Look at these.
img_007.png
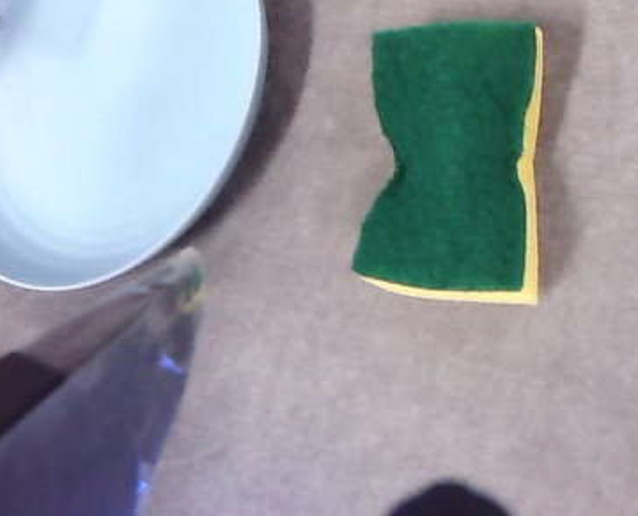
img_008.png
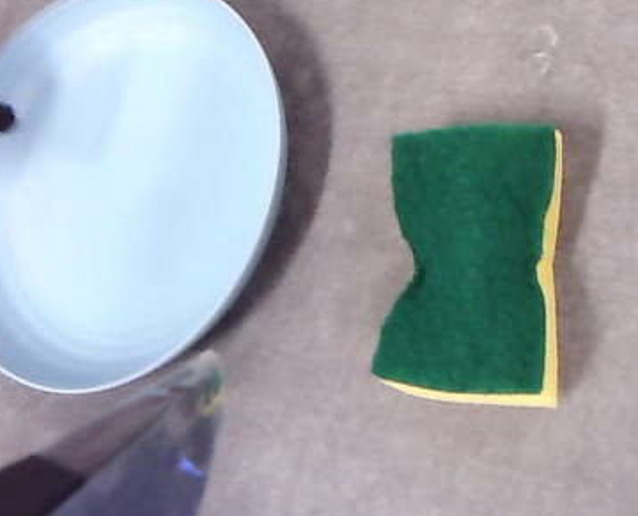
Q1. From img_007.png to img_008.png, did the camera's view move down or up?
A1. up

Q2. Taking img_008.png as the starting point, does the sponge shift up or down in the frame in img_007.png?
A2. up

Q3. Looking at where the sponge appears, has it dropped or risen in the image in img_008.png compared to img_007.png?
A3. dropped

